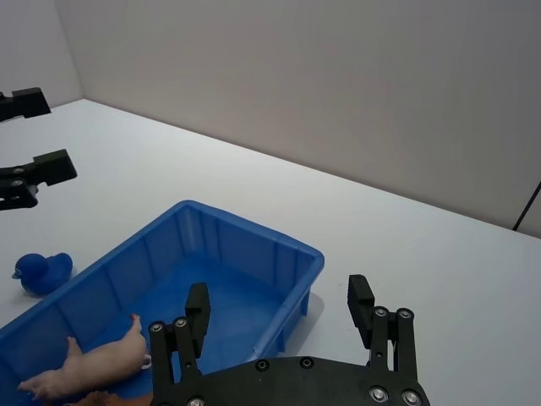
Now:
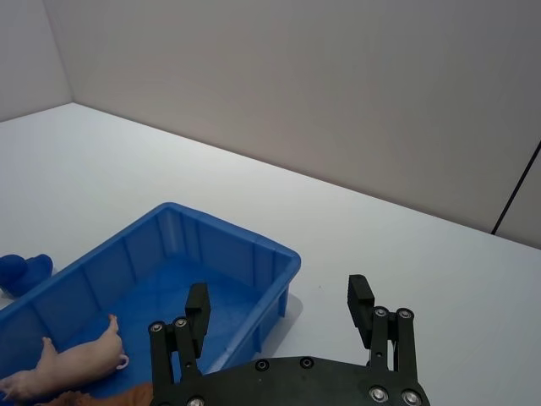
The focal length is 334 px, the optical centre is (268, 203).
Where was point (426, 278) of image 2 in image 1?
[448, 276]
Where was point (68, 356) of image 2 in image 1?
[94, 356]
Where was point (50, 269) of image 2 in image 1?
[70, 268]
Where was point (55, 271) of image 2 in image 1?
[76, 270]
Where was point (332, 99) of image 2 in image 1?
[349, 94]
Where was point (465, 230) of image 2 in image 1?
[485, 227]
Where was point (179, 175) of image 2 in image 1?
[193, 172]
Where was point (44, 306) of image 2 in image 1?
[68, 306]
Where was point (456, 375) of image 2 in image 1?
[483, 375]
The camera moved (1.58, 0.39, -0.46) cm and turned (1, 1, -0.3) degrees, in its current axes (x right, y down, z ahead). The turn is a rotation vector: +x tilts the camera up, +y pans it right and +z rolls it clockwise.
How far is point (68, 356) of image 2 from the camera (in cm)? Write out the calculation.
Same point in image 1: (94, 356)
Lens distortion: small
With the camera's turn undone = (94, 356) rotated by (-1, -1, 0.3) degrees = (84, 364)
Shift in x = 84 - 68 = 16 px
Pixels from centre = 84 - 268 = -184 px
Depth = (focal length * move right - pixels from centre * move ahead) / shift = (334 * 1.58 - (-184) * (-0.46)) / 16 = (527.72 - 84.64) / 16 = 443.08 / 16 = 27.7 cm
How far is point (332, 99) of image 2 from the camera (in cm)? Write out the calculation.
Same point in image 1: (349, 94)
Lens distortion: small
With the camera's turn undone = (349, 94) rotated by (-1, -1, 0.3) degrees = (343, 101)
Shift in x = 343 - 332 = 11 px
Pixels from centre = 343 - 268 = 75 px
Depth = (focal length * move right - pixels from centre * move ahead) / shift = (334 * 1.58 - 75 * (-0.46)) / 11 = (527.72 - (-34.5)) / 11 = 562.22 / 11 = 51.1 cm
